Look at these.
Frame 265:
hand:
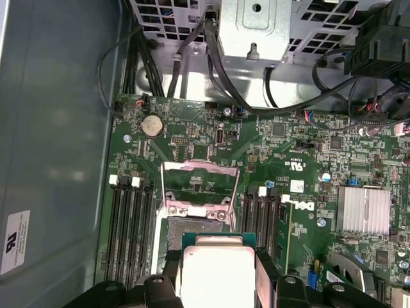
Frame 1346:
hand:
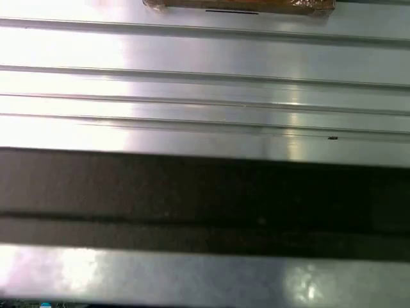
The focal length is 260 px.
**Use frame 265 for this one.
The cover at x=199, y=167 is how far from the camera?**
238mm

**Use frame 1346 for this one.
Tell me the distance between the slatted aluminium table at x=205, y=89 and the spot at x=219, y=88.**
13mm

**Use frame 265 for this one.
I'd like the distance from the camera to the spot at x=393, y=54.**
178mm

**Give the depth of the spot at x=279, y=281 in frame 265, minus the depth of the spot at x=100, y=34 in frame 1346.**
-105mm

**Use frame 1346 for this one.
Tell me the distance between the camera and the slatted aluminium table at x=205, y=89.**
216mm

